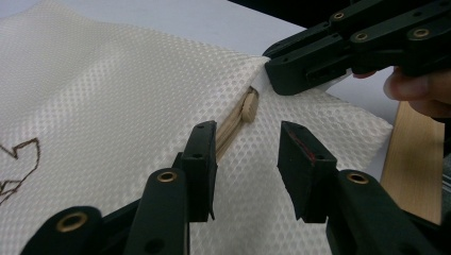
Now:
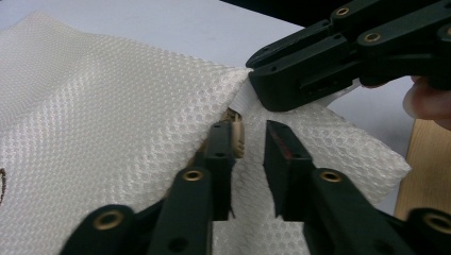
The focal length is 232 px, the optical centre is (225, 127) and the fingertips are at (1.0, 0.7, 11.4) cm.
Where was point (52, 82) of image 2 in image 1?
[73, 66]
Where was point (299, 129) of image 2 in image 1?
[307, 112]
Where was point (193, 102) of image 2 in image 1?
[217, 85]
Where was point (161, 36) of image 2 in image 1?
[170, 28]
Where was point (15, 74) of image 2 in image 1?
[32, 57]
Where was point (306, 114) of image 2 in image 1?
[310, 97]
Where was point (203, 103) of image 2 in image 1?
[226, 86]
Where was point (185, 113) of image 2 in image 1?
[211, 94]
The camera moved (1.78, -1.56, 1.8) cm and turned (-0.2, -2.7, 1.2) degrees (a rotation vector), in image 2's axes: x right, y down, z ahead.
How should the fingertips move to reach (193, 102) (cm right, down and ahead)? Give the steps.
In image 1: (217, 85)
Lens distortion: small
With the camera's turn undone = (217, 85) rotated by (0.2, 2.7, -1.2) degrees = (227, 84)
Parallax in x = 227 − 193 = 34 px
Pixels from centre = 227 − 225 = 2 px
Depth = (focal length × move right − pixels from centre × move ahead) / parallax = (232 × 1.78 − 2 × 1.8) / 34 = (412.96 − 3.6) / 34 = 409.36 / 34 = 12.0 cm
Right of the camera = (x − centre x) × depth / focal length = (193 − 225) × 12.0 / 232 = -1.7 cm
Down from the camera = (y − centre y) × depth / focal length = (102 − 127) × 12.0 / 232 = -1.3 cm
From the fingertips = (right, down, depth) − fingertips = (-1.7, -1.3, 12.0) − (1.0, 0.7, 11.4) = (-2.7, -2.0, 0.6) cm
Between the fingers? maybe
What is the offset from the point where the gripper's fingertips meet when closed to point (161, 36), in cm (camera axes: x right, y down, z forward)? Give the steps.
In image 1: (170, 28)
Lens distortion: small
With the camera's turn undone = (170, 28) rotated by (0.2, 2.7, -1.2) degrees = (179, 29)
Parallax in x = 179 − 161 = 18 px
Pixels from centre = 179 − 225 = -46 px
Depth = (focal length × move right − pixels from centre × move ahead) / parallax = (232 × 1.78 − (-46) × 1.8) / 18 = (412.96 − (-82.8)) / 18 = 495.76 / 18 = 27.5 cm
Right of the camera = (x − centre x) × depth / focal length = (161 − 225) × 27.5 / 232 = -7.6 cm
Down from the camera = (y − centre y) × depth / focal length = (36 − 127) × 27.5 / 232 = -10.8 cm
From the fingertips = (right, down, depth) − fingertips = (-7.6, -10.8, 27.5) − (1.0, 0.7, 11.4) = (-8.6, -11.5, 16.1) cm
Between the fingers? no
